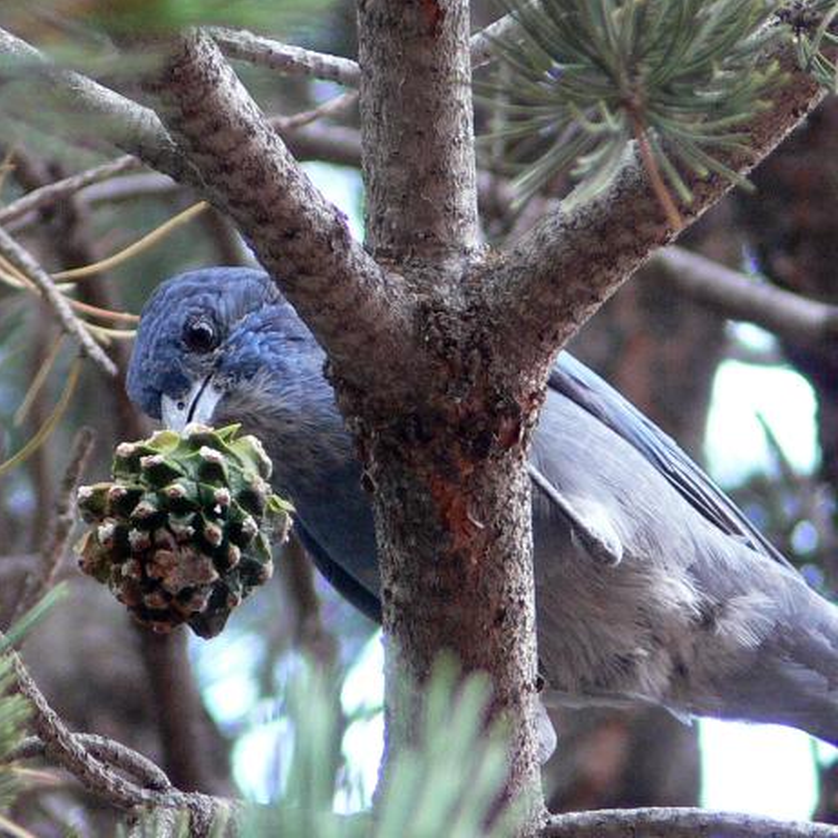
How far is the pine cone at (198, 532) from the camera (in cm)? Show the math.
Edge pixels: (78, 509), (293, 509)
Actual size ≈ 4.3 cm
Size in the image = 293 - 78 = 215 px
Focal length ≈ 18110 px
Depth = focal length × actual size / size in the image = 18110 × 4.3 / 215 = 362.2 cm
